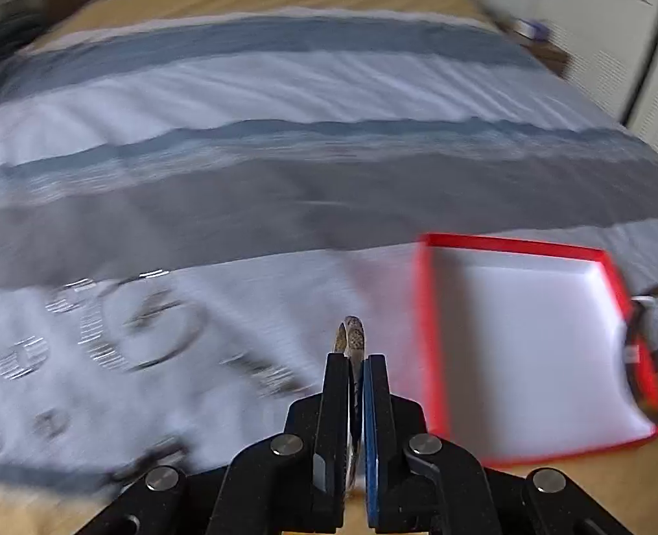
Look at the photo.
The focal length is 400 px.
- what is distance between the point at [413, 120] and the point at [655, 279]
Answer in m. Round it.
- 0.41 m
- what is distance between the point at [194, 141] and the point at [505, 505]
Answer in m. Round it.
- 0.53 m
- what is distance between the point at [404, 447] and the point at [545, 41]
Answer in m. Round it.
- 2.08 m
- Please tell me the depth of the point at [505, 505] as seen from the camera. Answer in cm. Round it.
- 7 cm
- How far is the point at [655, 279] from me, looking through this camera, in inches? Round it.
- 15 in
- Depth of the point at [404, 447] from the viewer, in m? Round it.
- 0.08 m
